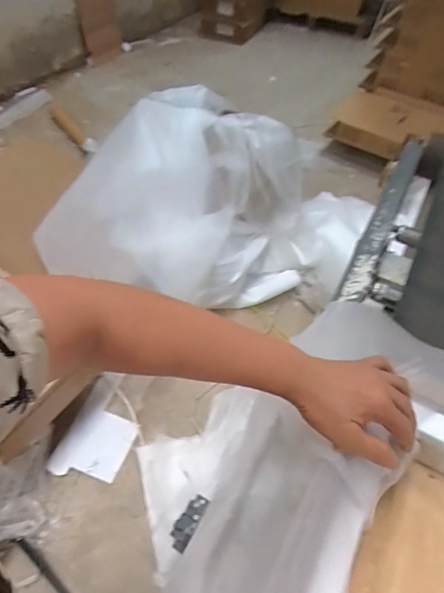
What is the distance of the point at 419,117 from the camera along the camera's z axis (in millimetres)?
2065

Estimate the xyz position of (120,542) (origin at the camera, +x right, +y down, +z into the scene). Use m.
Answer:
(-0.297, 0.717, 1.143)

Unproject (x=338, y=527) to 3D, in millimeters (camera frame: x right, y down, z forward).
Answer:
(105, 207, 348)

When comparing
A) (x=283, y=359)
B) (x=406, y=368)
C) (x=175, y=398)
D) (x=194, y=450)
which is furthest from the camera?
(x=175, y=398)

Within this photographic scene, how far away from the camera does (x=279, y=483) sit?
0.464 m

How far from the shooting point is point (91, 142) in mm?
2477

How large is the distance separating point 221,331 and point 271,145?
1406mm

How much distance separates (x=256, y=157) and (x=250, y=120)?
0.140 m

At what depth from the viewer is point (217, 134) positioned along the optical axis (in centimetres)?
148.9

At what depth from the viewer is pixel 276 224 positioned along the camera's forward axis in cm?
175.3

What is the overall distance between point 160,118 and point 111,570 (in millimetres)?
1463

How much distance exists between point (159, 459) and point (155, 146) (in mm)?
1110

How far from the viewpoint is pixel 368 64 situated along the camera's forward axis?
2194mm

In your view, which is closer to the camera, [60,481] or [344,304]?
[344,304]

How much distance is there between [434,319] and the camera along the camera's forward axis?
0.680 meters

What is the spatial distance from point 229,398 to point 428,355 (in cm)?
89.9

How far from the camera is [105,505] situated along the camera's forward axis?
1212mm

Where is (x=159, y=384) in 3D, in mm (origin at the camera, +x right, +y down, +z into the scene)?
(-233, 329, 1459)

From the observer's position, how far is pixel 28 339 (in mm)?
229

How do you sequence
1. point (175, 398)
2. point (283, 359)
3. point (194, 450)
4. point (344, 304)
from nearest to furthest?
1. point (283, 359)
2. point (344, 304)
3. point (194, 450)
4. point (175, 398)

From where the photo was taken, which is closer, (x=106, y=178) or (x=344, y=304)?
(x=344, y=304)

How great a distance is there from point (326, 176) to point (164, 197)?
3.265 feet

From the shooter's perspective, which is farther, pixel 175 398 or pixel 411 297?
pixel 175 398
